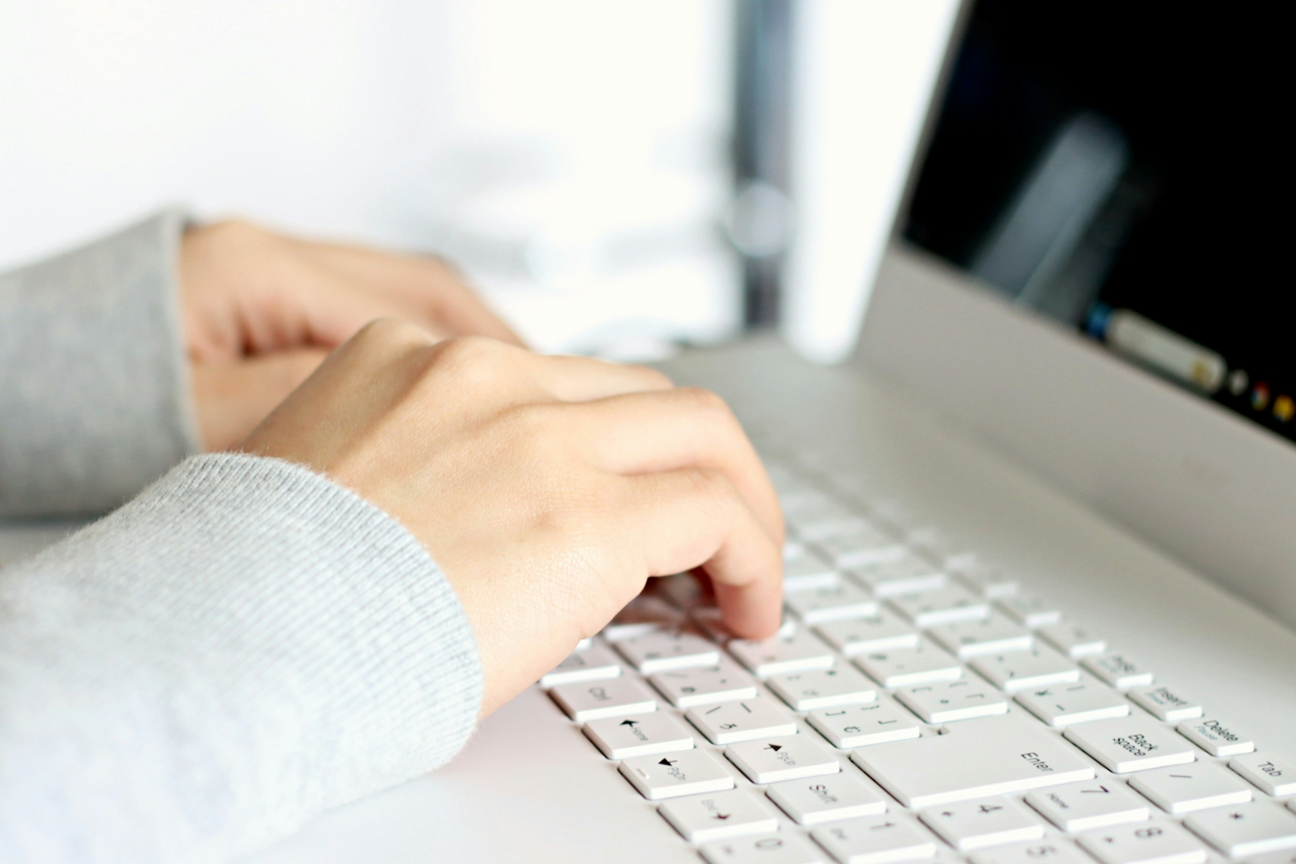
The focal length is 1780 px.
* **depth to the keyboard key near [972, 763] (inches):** 9.4
